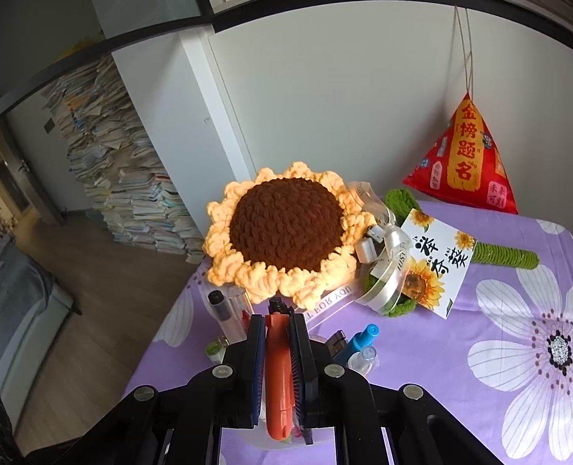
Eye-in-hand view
What's the distance from my viewpoint to the spot at (285, 326)? No need to be exact.
=> 12 cm.
What's the z-distance of the spot at (445, 196) from the camera? No need to be exact.
=> 37 cm.
I'd like the distance from the camera to the spot at (231, 410). No need to be exact.
=> 6 cm.
Give me the range from the camera to the spot at (79, 210). No need to be exact.
=> 211 cm.
Is the spot at (166, 362) in front of the spot at (143, 301), as seen from the camera?
=> Yep.
What's the camera depth reading for the spot at (231, 97)? No need to be exact.
=> 54 cm.
If you measured straight from the spot at (143, 301) to the spot at (166, 362) with a ruler, what would you get? No need to be exact.
=> 94 cm.
